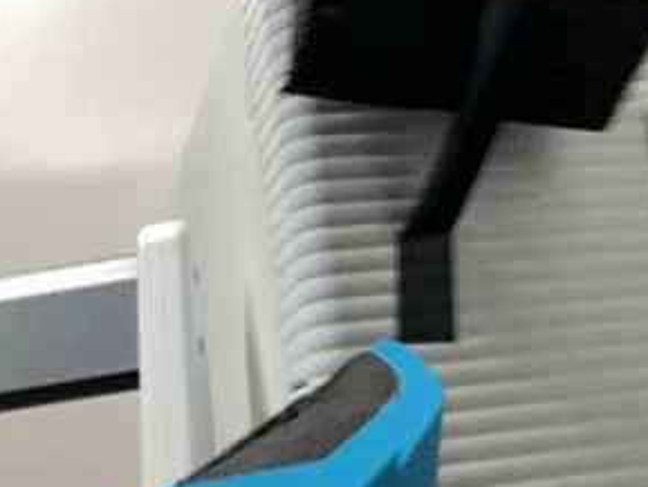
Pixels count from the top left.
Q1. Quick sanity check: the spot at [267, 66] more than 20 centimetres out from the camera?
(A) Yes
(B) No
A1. (A)

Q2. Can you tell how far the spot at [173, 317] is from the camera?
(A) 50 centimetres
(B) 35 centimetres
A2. (B)

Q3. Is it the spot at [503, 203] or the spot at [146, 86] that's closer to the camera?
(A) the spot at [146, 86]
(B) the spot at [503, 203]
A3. (B)

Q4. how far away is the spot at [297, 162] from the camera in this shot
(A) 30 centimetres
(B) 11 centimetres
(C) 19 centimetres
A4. (A)

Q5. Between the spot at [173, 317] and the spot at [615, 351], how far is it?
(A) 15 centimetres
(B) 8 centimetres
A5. (A)

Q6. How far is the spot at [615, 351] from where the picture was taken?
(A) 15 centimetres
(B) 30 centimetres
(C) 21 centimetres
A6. (B)

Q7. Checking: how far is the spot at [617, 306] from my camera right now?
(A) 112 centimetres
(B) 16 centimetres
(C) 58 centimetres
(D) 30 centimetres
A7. (D)

